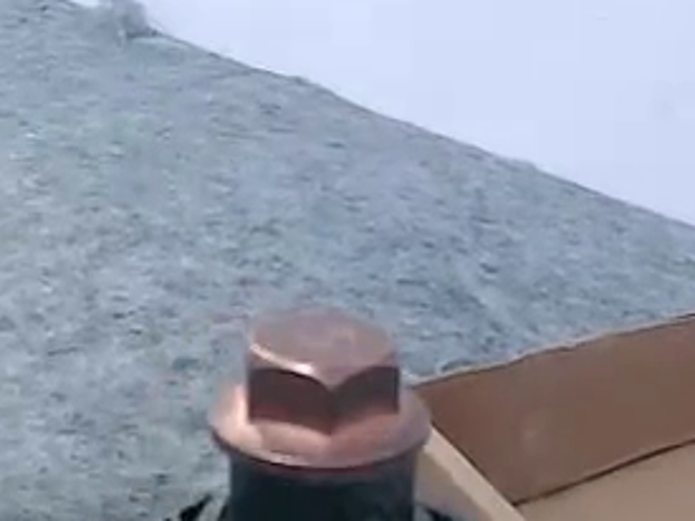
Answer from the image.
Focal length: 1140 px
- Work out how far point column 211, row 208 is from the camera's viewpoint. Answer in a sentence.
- That's 409 mm.
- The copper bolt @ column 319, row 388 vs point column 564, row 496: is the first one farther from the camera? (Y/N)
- N.
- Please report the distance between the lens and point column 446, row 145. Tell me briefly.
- Around 510 mm.
